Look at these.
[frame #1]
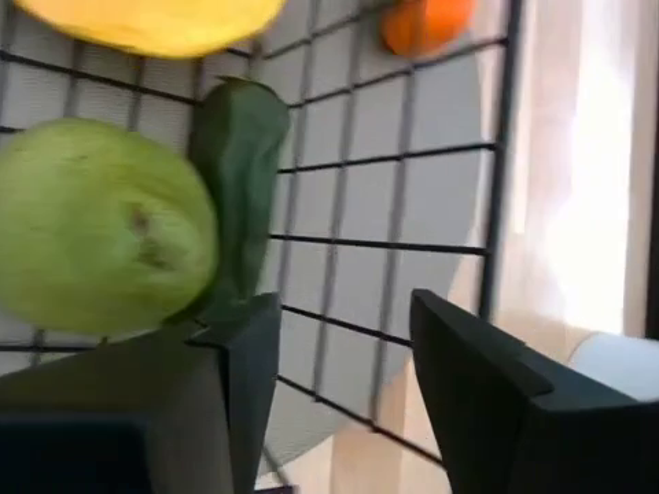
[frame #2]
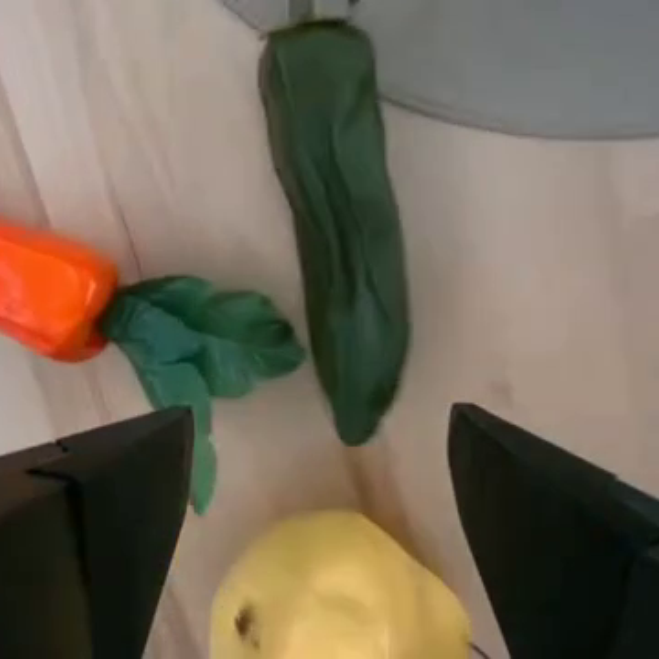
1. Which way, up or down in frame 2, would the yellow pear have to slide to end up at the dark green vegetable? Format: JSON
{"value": "up"}
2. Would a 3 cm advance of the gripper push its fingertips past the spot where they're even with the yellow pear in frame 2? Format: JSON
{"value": false}
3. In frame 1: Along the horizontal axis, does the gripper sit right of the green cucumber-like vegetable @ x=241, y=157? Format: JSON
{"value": true}
